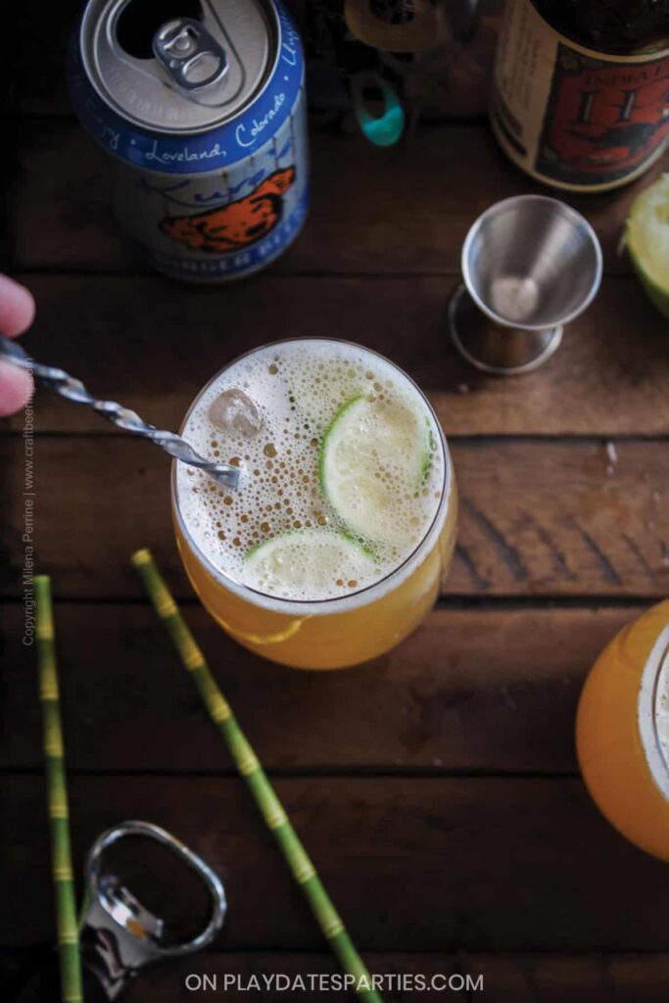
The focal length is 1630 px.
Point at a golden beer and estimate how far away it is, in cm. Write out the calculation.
Position in the image: (317, 504)
Opposite edges: (305, 339), (326, 667)
Apparent span = √((326 - 305)² + (667 - 339)²) = 329 px
Real span ≈ 9.3 cm
Distance from the camera = focal length · real span / apparent span = 1630 · 9.3 / 329 = 46.1 cm
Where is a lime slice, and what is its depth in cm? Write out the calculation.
Position in the image: (374, 465)
Opposite edges: (366, 539), (382, 402)
Apparent span = √((382 - 366)² + (539 - 402)²) = 138 px
Real span ≈ 3.9 cm
Distance from the camera = focal length · real span / apparent span = 1630 · 3.9 / 138 = 46.1 cm
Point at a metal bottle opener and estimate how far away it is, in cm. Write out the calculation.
Position in the image: (129, 920)
Opposite edges: (101, 986), (173, 837)
Apparent span = √((173 - 101)² + (986 - 837)²) = 165 px
Real span ≈ 5.1 cm
Distance from the camera = focal length · real span / apparent span = 1630 · 5.1 / 165 = 50.4 cm
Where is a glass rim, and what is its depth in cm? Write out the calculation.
Position in the image: (358, 592)
Opposite edges: (205, 568), (431, 405)
Apparent span = √((431 - 205)² + (568 - 405)²) = 279 px
Real span ≈ 7.7 cm
Distance from the camera = focal length · real span / apparent span = 1630 · 7.7 / 279 = 45.0 cm
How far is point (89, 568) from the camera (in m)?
0.533
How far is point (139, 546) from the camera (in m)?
0.534
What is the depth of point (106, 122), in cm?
47.8
